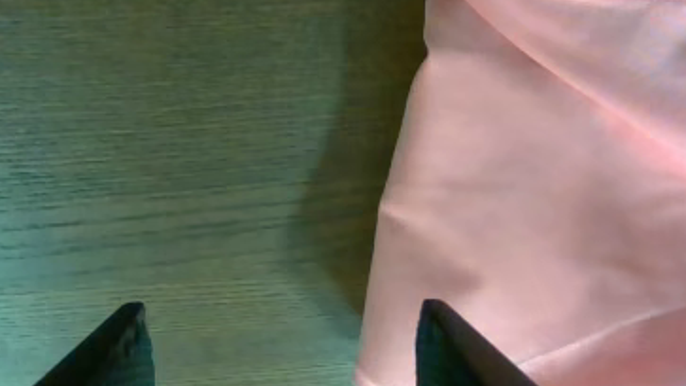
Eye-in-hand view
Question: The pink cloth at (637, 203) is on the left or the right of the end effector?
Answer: Right

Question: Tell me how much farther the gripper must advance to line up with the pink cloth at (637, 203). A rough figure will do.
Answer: 8 cm

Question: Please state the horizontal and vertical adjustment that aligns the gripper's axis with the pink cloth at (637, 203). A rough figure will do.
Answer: 10 cm to the right, 3 cm down

